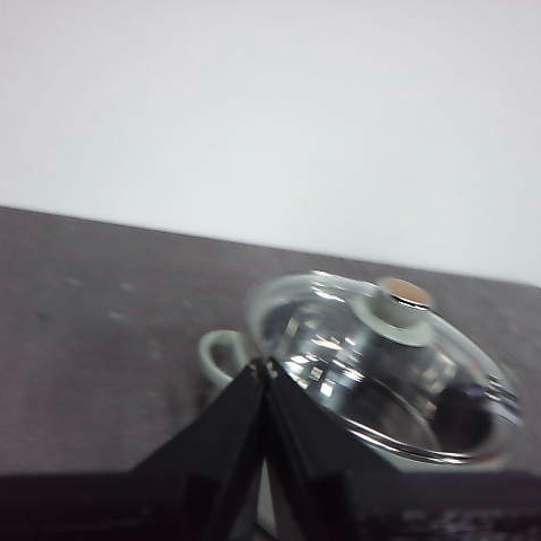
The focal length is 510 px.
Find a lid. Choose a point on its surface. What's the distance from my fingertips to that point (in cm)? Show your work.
Where the fingertips would meet: pixel (262, 374), depth ≈ 13.3 cm
Lid: pixel (365, 346), depth ≈ 43.4 cm
Forward = object depth - fingertip depth = 43.4 - 13.3 = 30.1 cm
Right of the fingertips ≈ 8.7 cm
Down from the fingertips ≈ 3.7 cm
Distance = sqrt(forward^2 + right^2 + down^2) = sqrt(30.1^2 + 8.7^2 + 3.7^2) = 31.5 cm
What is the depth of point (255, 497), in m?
0.119
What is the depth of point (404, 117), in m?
0.871
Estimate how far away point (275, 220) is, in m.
0.920
